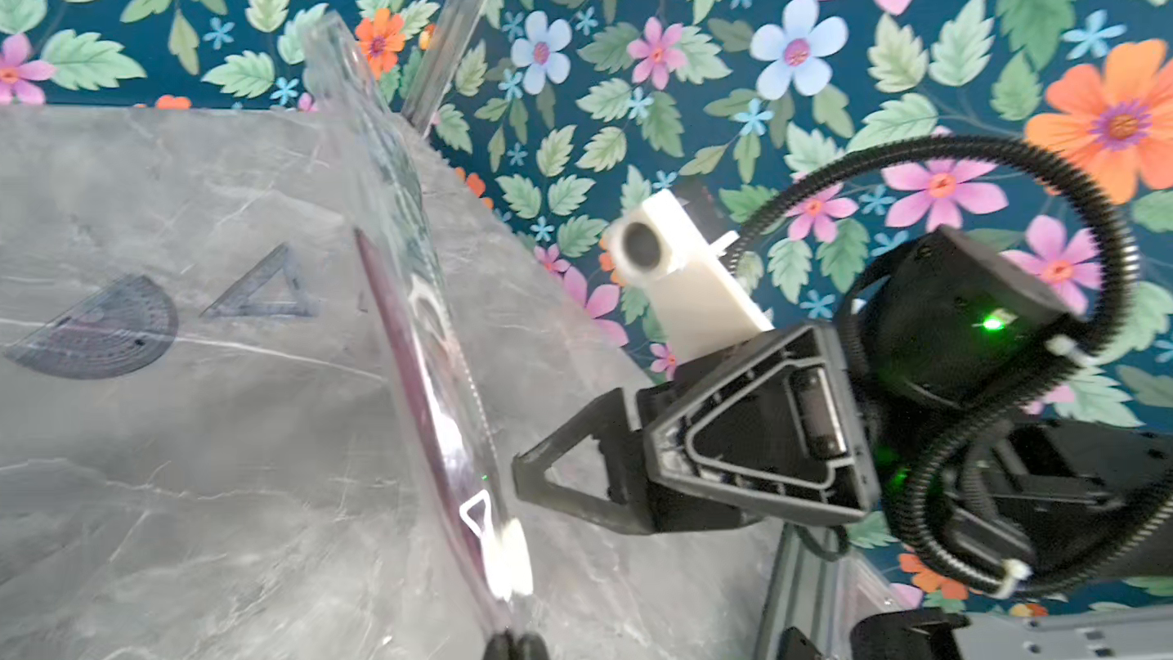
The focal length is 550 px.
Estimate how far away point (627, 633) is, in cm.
42.5
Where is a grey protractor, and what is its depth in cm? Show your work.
Position in the image: (112, 336)
Edge pixels: (75, 306), (118, 375)
Apparent span = √((118 − 75)² + (375 − 306)²) = 81 px
True span ≈ 5.5 cm
Distance from the camera = focal length × true span / apparent span = 550 × 5.5 / 81 = 37.3 cm
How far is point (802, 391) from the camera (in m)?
0.181
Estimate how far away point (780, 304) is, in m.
0.652
